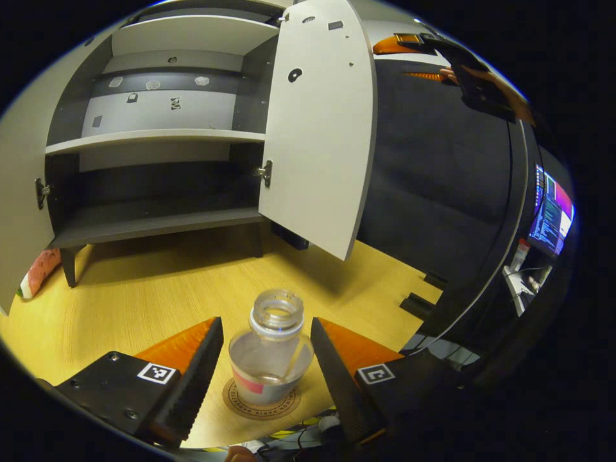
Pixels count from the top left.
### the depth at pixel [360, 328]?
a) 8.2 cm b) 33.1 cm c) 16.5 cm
b)

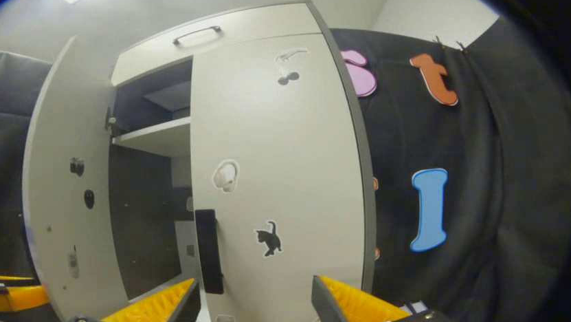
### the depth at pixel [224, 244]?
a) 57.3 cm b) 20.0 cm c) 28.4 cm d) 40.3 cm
c)

